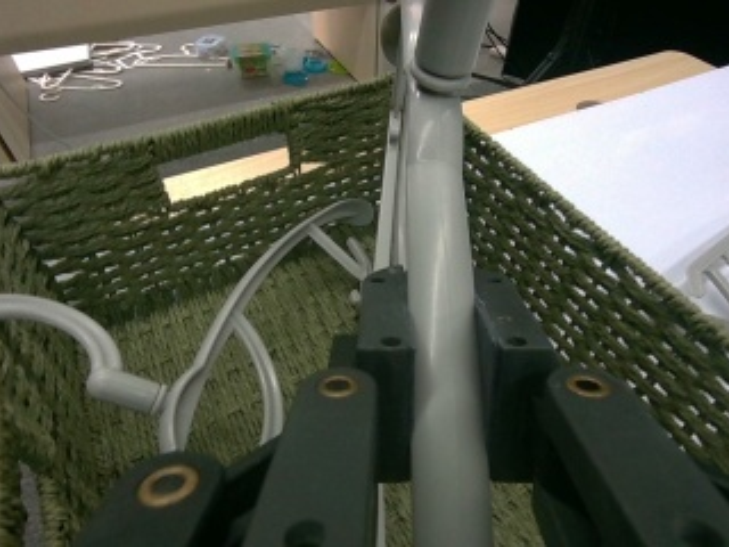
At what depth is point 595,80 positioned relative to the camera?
620mm

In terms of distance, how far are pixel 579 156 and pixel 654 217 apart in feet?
0.326

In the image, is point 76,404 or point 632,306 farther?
point 76,404

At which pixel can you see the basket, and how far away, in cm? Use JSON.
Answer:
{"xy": [593, 297], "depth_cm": 24.3}

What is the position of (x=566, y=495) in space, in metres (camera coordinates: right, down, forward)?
(0.028, 0.031, 0.068)

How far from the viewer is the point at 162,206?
310 millimetres

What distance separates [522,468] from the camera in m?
0.080

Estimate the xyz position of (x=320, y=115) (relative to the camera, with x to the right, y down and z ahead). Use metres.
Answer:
(-0.028, -0.103, 0.323)

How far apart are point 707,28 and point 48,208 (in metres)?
1.387

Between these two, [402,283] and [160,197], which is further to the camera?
[160,197]

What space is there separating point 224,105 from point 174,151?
5.499ft

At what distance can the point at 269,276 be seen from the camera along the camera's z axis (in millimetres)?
362

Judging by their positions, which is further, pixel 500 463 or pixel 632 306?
pixel 632 306

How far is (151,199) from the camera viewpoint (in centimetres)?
30.3

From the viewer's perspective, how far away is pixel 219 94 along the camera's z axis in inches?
73.84

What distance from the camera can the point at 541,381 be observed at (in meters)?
0.077

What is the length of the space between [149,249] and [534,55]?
159.2 cm

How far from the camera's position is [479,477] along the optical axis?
3.10 inches
